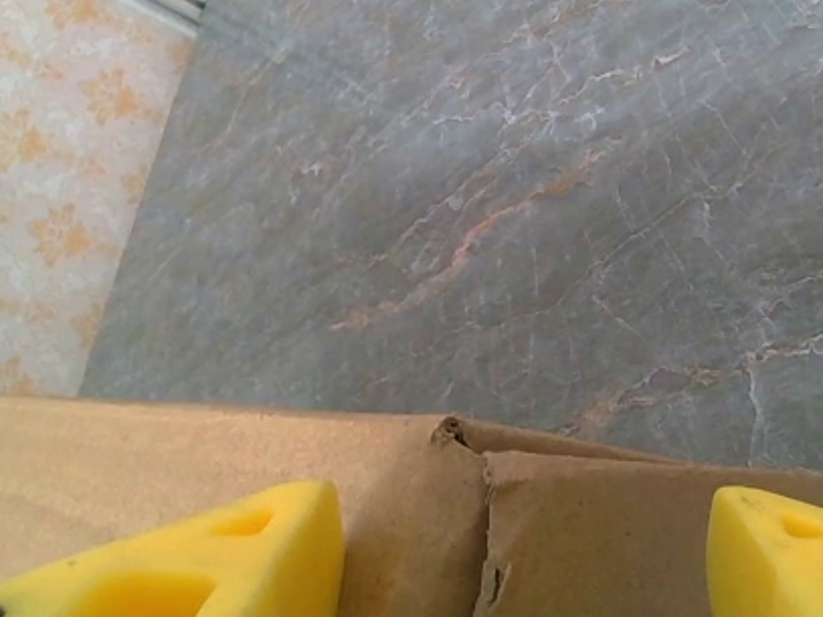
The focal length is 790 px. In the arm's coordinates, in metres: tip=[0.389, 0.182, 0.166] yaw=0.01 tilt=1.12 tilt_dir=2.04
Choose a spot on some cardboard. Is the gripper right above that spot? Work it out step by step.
Cardboard: at (15, 482)
Where the gripper would land: (591, 533)
Error right in the picture ≈ -0.150 m
Error up in the picture ≈ 0.020 m
Picture right, in the arm's axes = (cos(yaw), sin(yaw)) = (cos(0.01), sin(0.01)) = (1.000, 0.010)
Picture up, in the arm's axes = (-sin(yaw), cos(yaw)) = (-0.010, 1.000)
Move = error right * picture right + error up * picture up = -0.150 * (1.000, 0.010) + 0.020 * (-0.010, 1.000) = (-0.150, 0.018) m
New position = tip + move = (0.389, 0.182) + (-0.150, 0.018) = (0.239, 0.200) m
Distance to move = sqrt((-0.150)^2 + 0.018^2) = 0.151 m
Lined up (within 0.02 m)? 0.151 >= 0.02, so no
